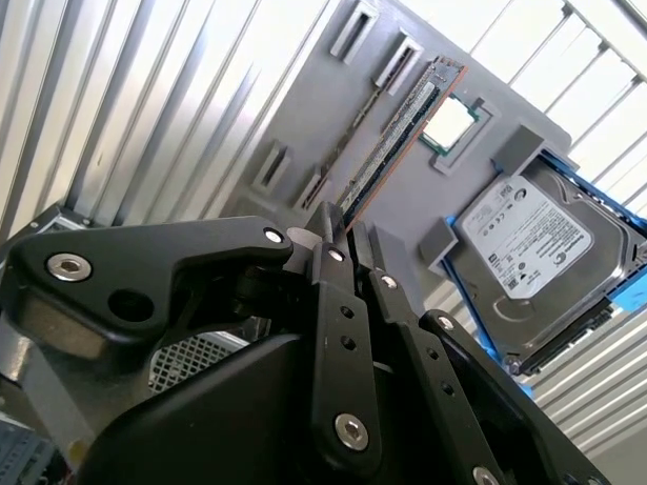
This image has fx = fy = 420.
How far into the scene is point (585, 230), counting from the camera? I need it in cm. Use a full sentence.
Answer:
In this image, the depth of point (585, 230) is roughly 23.6 centimeters.
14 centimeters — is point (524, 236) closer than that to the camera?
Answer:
No
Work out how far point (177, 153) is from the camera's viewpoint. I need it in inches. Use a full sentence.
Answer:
The camera sees point (177, 153) at a depth of 12.8 inches.
